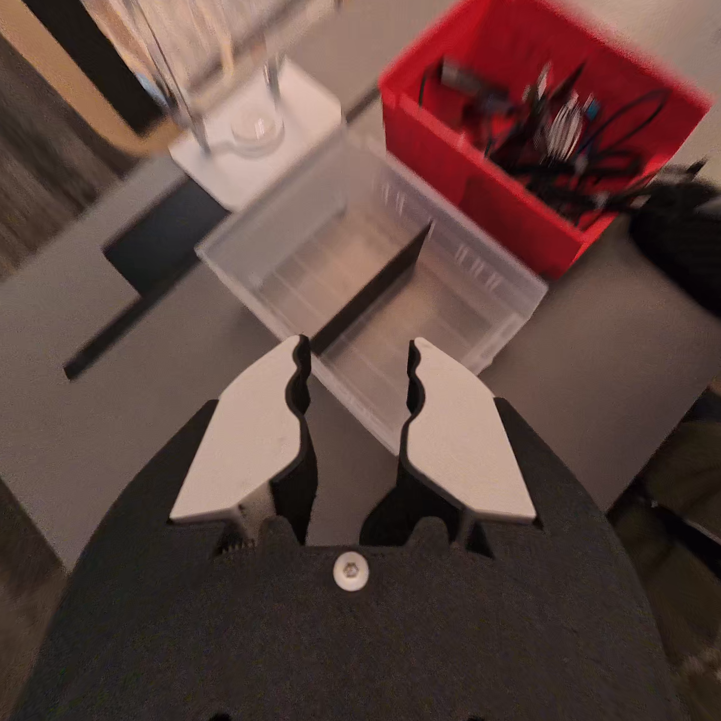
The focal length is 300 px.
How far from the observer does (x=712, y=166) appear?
1.355 feet

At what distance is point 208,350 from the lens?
39.2 cm

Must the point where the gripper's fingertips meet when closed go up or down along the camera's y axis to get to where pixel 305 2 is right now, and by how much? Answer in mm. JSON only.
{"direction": "up", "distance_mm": 344}

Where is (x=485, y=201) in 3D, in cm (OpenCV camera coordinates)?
(14.6, -18.5, 35.2)

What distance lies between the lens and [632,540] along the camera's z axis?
34.5cm

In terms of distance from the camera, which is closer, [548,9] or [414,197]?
[414,197]

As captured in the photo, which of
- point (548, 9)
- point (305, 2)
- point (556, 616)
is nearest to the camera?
point (556, 616)

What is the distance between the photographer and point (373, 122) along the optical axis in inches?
17.44

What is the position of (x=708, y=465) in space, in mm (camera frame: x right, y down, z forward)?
(397, 119, 345)

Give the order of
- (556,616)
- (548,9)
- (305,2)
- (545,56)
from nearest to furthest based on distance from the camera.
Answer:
(556,616) < (305,2) < (548,9) < (545,56)

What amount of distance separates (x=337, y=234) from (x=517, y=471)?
40.4 cm

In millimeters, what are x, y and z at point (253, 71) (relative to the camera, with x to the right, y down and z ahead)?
(-106, -288, 301)

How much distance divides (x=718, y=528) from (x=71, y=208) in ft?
6.618

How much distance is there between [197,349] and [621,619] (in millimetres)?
432

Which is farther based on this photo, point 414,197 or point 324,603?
point 414,197

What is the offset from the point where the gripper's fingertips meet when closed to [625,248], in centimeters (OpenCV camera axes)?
(35.0, -13.9, 25.5)

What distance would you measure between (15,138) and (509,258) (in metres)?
2.173

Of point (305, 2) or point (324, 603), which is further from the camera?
point (305, 2)

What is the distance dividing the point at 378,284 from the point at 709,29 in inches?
25.45

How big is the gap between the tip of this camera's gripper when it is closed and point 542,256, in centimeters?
31.8

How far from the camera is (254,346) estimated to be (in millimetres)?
392

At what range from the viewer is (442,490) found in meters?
0.066

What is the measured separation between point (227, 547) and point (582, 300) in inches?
18.40

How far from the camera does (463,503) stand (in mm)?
64

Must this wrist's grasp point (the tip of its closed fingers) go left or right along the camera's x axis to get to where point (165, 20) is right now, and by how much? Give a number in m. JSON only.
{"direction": "left", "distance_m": 0.161}

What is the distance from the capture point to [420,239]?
35.0 centimetres

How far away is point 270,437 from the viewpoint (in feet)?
0.260
